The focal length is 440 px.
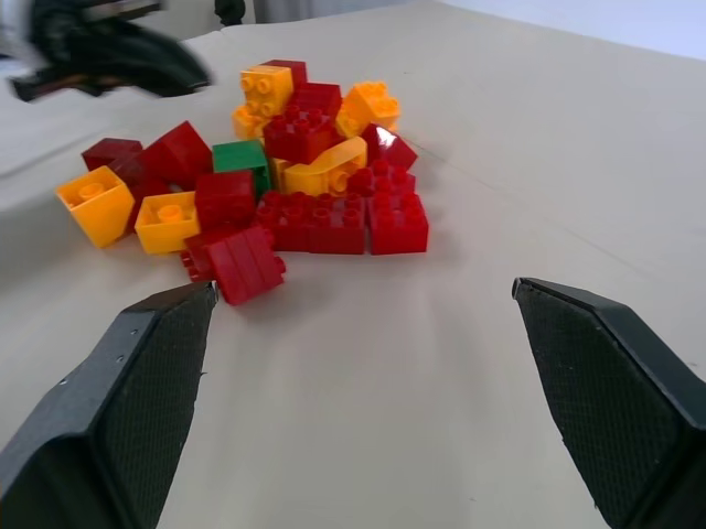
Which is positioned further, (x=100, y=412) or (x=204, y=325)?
(x=204, y=325)

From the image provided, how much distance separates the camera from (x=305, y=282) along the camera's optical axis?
239 millimetres

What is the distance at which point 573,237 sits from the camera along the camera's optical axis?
0.256 m

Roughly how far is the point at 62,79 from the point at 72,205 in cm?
7.2

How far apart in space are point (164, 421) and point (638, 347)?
3.00 inches

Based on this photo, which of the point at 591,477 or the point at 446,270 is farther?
the point at 446,270

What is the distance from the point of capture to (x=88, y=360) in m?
0.065

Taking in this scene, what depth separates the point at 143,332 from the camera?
0.070 meters

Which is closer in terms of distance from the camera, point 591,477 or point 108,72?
point 591,477

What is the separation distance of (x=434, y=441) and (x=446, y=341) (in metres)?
0.051

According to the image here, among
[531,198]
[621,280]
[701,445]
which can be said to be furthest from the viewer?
[531,198]

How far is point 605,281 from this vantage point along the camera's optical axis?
227 mm

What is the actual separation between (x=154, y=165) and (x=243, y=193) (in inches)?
3.76

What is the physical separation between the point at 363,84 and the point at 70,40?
18.7cm

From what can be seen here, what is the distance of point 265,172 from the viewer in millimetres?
272

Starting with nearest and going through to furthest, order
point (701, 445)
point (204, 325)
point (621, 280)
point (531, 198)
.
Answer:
point (701, 445) < point (204, 325) < point (621, 280) < point (531, 198)

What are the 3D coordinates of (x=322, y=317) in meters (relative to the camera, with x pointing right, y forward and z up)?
(-0.011, 0.219, -0.028)

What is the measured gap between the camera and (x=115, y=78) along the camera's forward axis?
249 millimetres

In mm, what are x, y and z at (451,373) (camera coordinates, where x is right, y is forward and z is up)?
(46, 188, -48)

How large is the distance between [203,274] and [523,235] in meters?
0.184

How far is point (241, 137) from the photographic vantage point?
0.366 m

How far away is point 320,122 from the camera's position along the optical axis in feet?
0.905

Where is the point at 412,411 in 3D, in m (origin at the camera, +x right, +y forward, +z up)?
(0.027, 0.175, -0.060)
